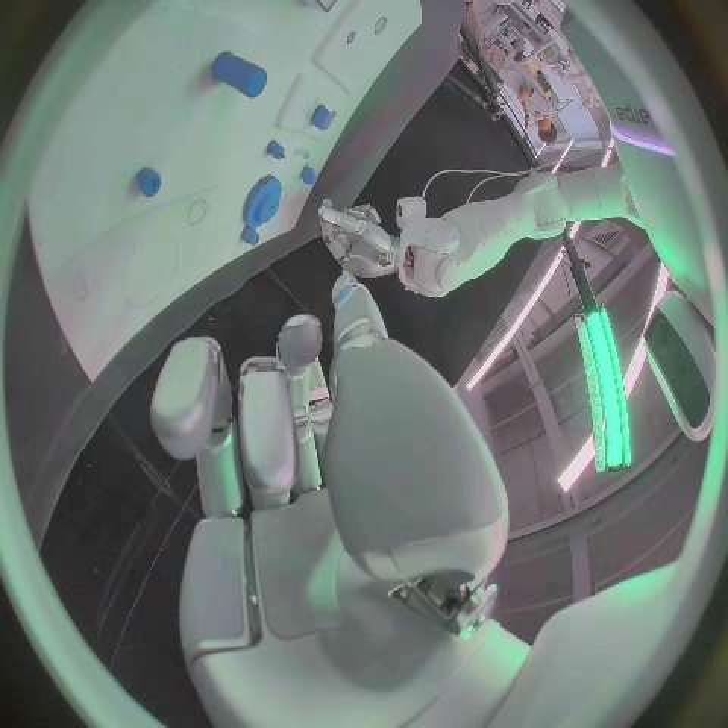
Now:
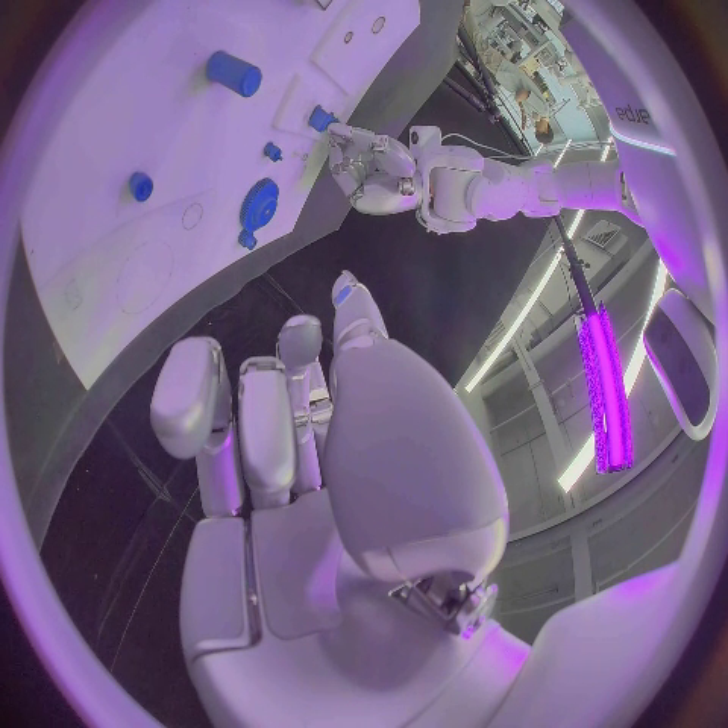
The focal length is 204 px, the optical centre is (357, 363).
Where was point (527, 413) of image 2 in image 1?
[527, 412]
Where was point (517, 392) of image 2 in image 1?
[518, 390]
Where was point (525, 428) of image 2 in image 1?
[525, 427]
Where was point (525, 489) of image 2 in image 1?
[525, 488]
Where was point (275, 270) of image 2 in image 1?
[277, 266]
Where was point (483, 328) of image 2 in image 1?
[483, 326]
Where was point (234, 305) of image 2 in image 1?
[236, 301]
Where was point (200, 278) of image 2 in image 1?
[204, 273]
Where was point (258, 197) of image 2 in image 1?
[261, 194]
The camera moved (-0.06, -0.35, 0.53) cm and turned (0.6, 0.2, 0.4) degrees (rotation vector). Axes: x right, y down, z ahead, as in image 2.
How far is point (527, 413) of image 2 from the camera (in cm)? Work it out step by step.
Same point in image 1: (527, 412)
Lens distortion: too large to triangulate
Depth ≈ 219.0 cm
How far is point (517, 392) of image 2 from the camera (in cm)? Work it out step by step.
Same point in image 1: (518, 390)
Lens distortion: too large to triangulate
Depth ≈ 230.0 cm
